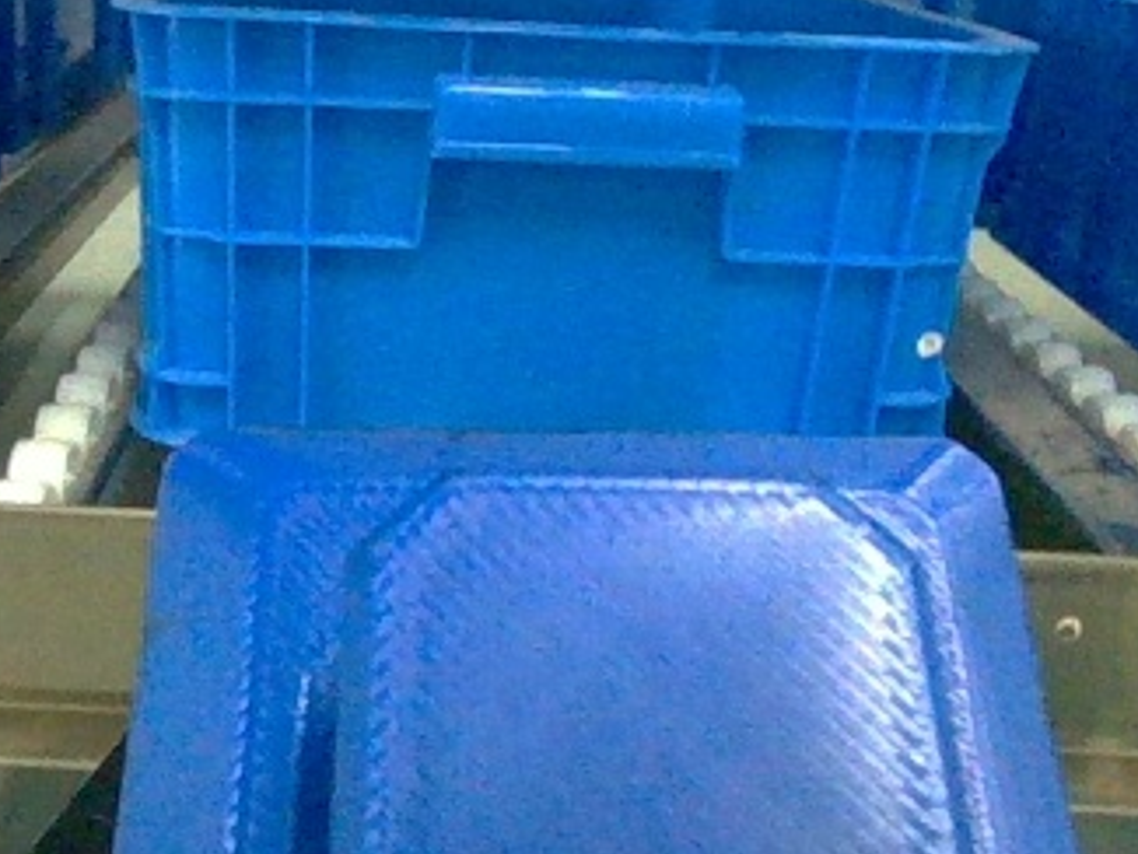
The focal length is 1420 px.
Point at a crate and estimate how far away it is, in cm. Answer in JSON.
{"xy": [488, 173], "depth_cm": 48.9}
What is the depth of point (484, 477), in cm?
6.7
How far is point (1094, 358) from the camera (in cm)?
88.8
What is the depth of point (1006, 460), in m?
0.56
